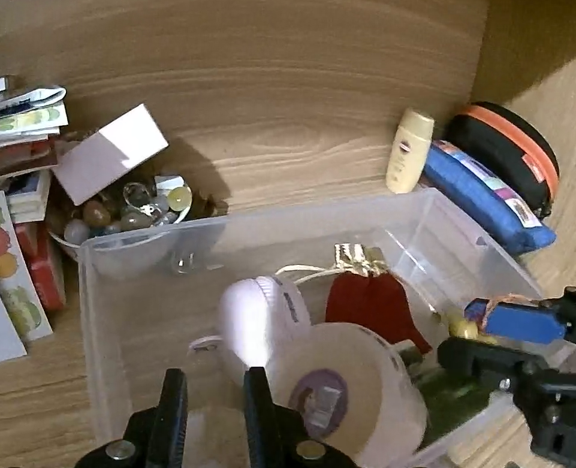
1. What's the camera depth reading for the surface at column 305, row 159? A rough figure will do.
Around 0.38 m.
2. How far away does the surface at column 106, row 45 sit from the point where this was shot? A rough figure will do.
Around 0.22 m.
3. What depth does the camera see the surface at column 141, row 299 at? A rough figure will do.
Around 0.21 m.
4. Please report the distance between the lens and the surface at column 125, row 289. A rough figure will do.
Around 0.20 m.
